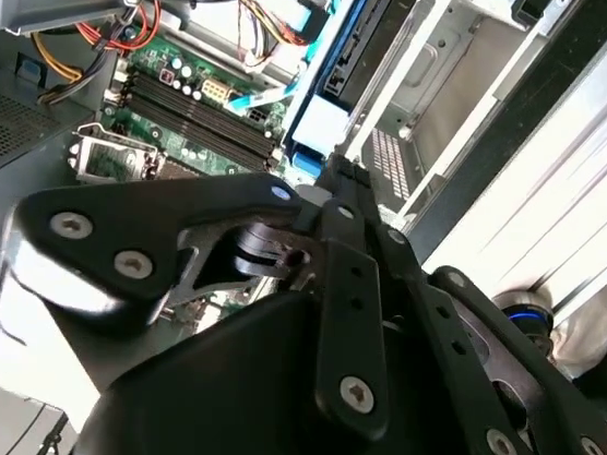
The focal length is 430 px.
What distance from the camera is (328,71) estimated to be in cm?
21.3

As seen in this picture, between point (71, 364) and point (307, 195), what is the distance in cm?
7.6

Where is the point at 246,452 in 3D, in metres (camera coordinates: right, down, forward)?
(-0.008, 0.030, 0.058)

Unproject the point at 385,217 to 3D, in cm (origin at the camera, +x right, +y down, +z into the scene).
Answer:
(4.7, -0.6, 24.6)

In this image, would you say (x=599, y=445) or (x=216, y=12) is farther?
(x=216, y=12)

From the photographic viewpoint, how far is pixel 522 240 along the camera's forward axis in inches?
16.74

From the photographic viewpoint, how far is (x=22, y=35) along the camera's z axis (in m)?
0.363

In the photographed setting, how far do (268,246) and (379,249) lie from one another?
3.2 cm

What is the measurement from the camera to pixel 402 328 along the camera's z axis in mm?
96

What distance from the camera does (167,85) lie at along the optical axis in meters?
0.360

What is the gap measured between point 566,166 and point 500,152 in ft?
0.752

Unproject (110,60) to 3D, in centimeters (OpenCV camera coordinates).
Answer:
(-16.0, -13.9, 35.7)

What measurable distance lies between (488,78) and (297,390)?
24.5 cm

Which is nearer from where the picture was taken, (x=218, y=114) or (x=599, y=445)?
(x=599, y=445)

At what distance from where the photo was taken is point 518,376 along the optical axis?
0.099 meters

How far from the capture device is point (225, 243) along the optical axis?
108 mm

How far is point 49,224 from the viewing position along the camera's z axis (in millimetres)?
70

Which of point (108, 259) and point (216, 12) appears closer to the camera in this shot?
point (108, 259)

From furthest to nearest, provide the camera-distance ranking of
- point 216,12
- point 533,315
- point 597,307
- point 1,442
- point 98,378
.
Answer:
point 1,442
point 597,307
point 533,315
point 216,12
point 98,378

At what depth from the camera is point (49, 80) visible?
1.248ft

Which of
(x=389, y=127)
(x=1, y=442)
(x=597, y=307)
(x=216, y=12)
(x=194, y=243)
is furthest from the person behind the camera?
(x=1, y=442)

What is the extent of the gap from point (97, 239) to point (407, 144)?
318 mm
